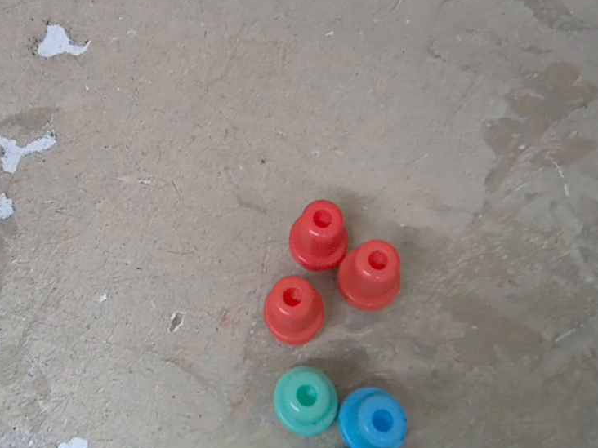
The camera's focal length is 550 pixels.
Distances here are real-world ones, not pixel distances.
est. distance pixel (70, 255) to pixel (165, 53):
0.117 metres.
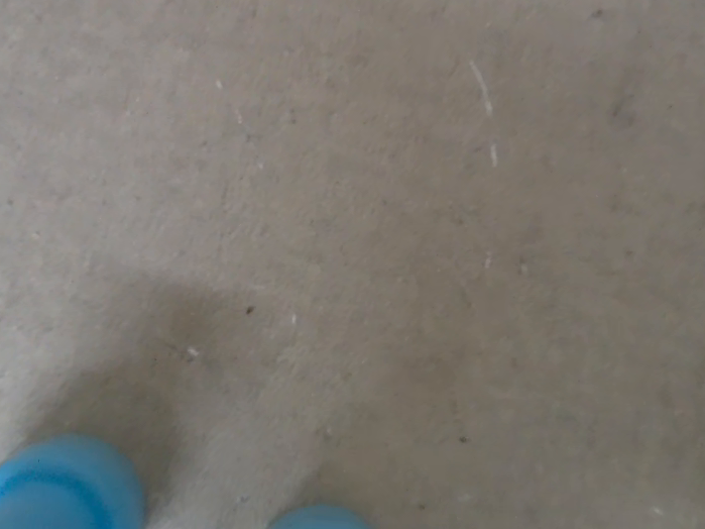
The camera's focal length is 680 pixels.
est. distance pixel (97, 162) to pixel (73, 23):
0.023 metres.
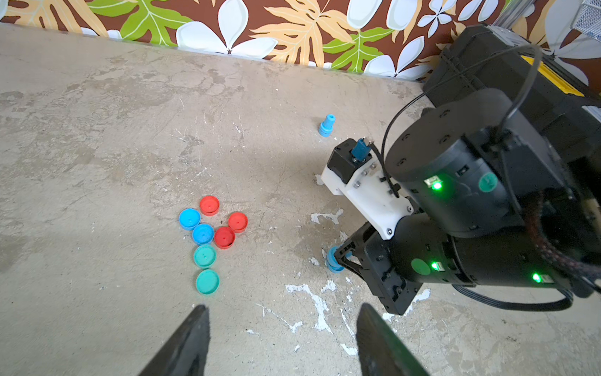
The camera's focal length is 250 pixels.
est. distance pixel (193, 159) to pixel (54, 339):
0.237 metres.
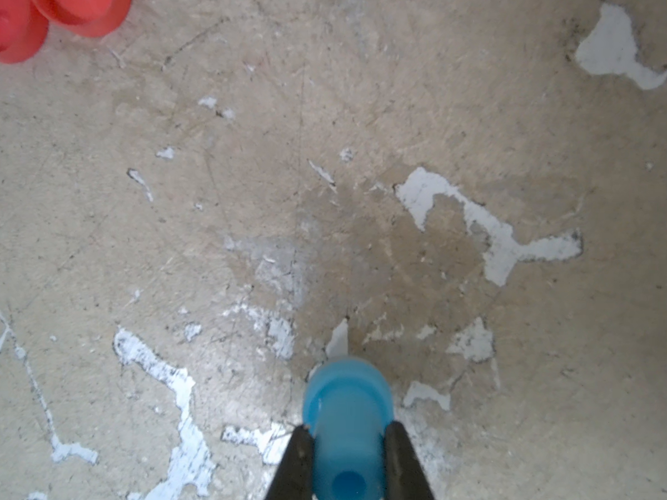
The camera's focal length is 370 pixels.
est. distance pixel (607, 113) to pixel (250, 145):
0.114 metres.
